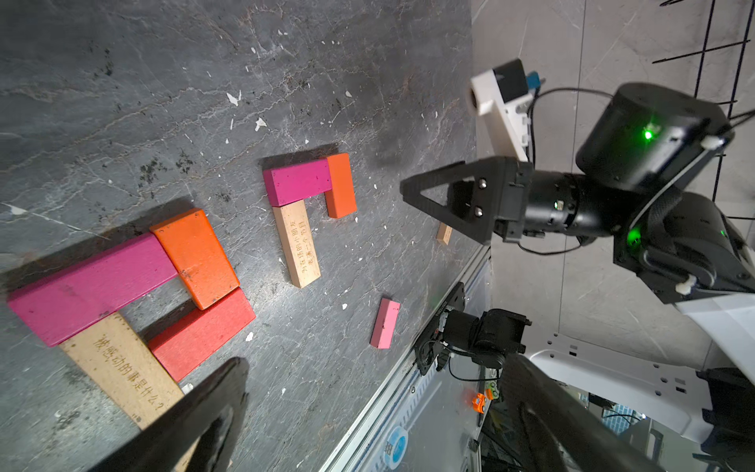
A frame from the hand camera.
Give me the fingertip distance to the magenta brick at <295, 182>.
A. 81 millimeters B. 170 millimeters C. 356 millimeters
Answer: B
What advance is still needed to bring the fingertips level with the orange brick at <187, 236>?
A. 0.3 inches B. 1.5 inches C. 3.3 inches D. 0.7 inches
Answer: C
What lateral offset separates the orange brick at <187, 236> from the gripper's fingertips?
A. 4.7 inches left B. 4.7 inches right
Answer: A
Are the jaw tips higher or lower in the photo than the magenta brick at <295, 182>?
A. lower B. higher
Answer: A
